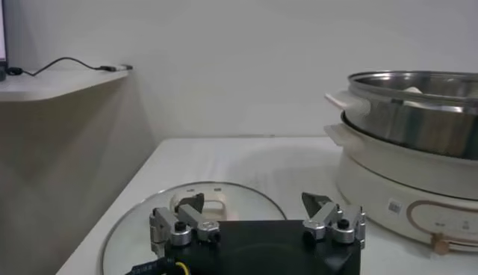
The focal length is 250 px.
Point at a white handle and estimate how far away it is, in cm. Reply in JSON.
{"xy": [342, 136], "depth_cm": 40.3}
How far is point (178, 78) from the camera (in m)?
0.71
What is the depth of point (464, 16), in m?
0.64
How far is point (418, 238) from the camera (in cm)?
34.9
